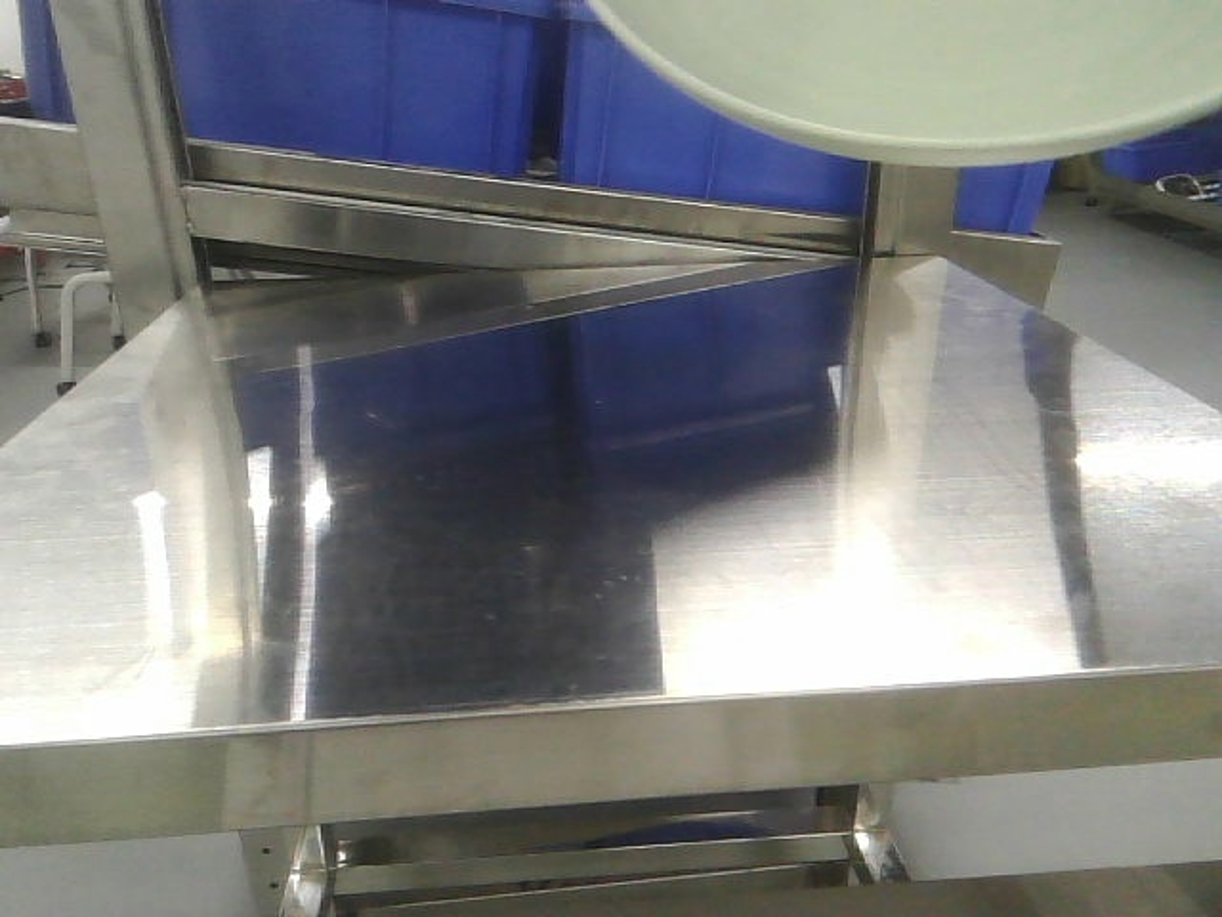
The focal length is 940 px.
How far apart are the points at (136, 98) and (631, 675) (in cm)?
64.5
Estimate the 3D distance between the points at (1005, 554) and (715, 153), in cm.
57.5
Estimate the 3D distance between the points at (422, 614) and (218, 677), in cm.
6.8
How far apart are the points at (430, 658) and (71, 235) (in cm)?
69.7
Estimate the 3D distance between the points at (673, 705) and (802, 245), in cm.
63.0
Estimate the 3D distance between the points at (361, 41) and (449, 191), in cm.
19.4
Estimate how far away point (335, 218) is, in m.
0.762
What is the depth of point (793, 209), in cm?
85.4
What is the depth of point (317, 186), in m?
0.791
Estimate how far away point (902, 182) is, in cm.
78.4
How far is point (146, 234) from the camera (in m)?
0.744
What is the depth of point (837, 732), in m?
0.294
